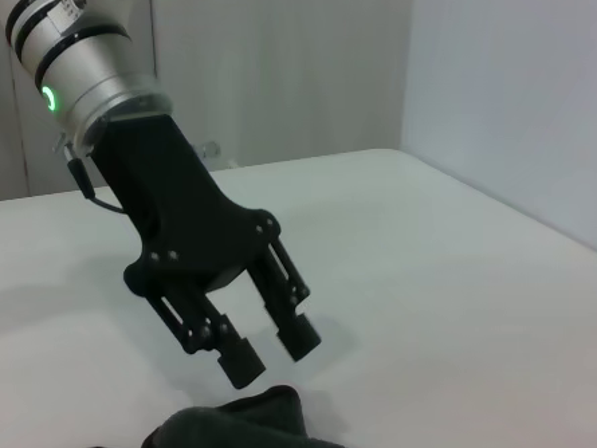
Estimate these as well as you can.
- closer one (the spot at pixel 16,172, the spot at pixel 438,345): the spot at pixel 438,345
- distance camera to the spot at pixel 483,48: 31.5 in
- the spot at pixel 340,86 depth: 48.8 in
